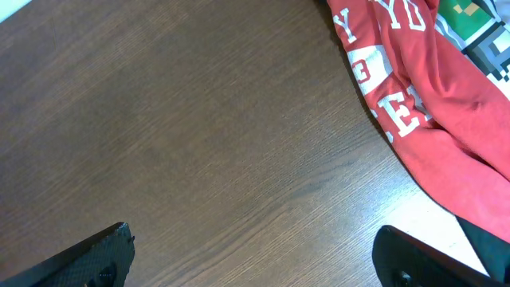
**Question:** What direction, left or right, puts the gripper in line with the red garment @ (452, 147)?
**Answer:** right

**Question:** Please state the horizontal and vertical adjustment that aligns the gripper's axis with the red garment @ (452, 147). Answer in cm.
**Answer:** 23.0 right / 5.7 down

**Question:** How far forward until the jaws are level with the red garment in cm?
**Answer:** 19.8

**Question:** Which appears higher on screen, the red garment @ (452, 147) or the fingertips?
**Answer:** the red garment @ (452, 147)

